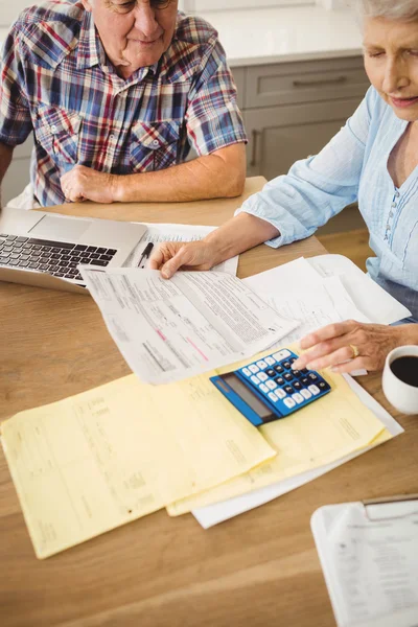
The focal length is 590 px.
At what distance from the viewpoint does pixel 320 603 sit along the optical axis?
0.61m

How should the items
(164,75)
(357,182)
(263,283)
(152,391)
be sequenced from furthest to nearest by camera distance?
(164,75) > (357,182) > (263,283) > (152,391)

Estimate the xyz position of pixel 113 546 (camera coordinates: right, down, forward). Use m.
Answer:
(-0.11, 0.26, 0.66)

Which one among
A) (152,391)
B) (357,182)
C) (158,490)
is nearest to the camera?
(158,490)

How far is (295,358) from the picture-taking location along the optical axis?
872 mm

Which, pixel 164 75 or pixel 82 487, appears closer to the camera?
pixel 82 487

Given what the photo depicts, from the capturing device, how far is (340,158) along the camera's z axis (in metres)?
1.24

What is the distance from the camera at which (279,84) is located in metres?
2.40

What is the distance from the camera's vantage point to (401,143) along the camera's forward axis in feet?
3.84

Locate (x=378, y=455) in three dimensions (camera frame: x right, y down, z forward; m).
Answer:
(0.22, 0.18, 0.76)

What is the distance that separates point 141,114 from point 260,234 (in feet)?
1.90

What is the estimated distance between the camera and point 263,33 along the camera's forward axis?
2529mm

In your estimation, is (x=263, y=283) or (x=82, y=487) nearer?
(x=82, y=487)

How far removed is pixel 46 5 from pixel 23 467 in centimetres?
126

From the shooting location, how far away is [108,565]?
0.64 m

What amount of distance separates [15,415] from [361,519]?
18.6 inches

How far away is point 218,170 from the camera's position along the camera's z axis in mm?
1424

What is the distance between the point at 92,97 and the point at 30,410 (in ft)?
3.28

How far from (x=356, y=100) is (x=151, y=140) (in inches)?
53.6

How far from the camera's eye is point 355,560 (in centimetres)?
64

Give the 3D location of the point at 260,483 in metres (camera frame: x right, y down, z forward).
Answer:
(0.06, 0.21, 0.72)

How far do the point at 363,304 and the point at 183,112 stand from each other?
2.71ft

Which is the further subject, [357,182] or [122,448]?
[357,182]
